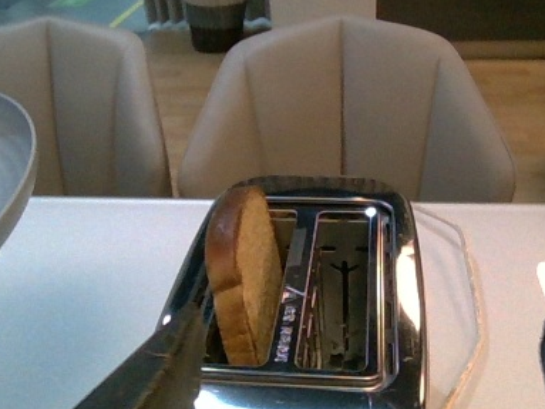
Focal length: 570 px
- the bread z-depth: 32.5 cm
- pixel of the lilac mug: can't see any lilac mug
